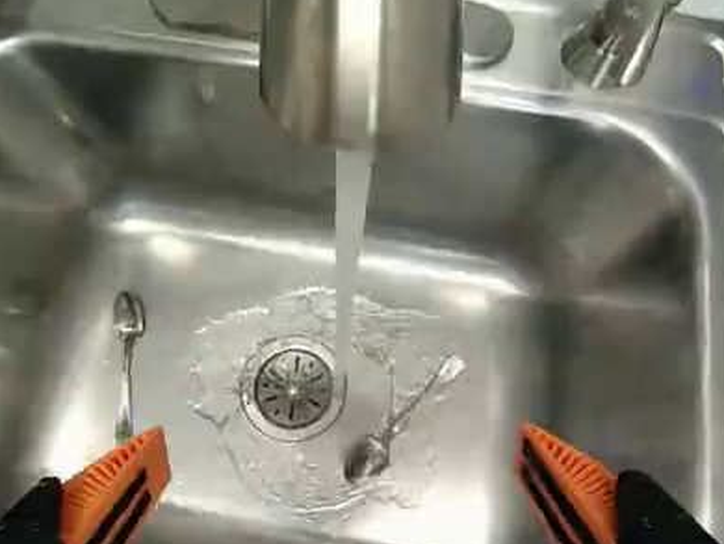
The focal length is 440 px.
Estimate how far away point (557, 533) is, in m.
0.148
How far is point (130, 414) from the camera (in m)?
0.473
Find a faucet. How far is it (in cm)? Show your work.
Location: (361, 41)
Opposite edges: (262, 10), (461, 10)
Span in pixels = 461 - 262 = 199 px
Real span: about 4.7 cm
Distance = focal length * real span / span in pixels = 440 * 4.7 / 199 = 10.4 cm
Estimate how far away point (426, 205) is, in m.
0.420
